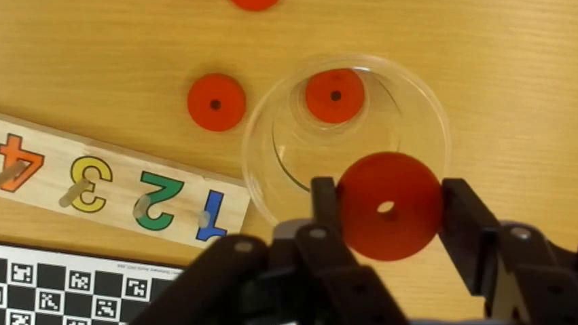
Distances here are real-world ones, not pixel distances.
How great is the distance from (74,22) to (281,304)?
0.25 metres

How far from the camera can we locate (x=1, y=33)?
30.5 cm

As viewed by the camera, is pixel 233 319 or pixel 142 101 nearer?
pixel 233 319

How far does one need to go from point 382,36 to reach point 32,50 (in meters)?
0.22

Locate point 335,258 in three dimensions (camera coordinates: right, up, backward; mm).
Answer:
(11, -22, -115)

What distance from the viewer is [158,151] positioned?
1.099 ft

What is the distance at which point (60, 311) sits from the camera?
37.3cm

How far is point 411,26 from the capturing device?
0.30 m

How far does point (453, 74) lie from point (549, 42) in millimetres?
61

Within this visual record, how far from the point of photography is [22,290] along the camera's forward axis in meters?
0.37

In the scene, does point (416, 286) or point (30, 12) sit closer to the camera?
point (30, 12)

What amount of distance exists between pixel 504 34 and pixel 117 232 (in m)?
0.29

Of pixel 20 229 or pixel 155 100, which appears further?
pixel 20 229

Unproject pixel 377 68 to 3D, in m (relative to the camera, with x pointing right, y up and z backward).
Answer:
(0.055, 0.058, -0.305)

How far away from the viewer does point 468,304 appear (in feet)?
1.26

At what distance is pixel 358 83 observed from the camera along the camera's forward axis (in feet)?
0.94

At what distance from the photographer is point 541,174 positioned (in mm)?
342
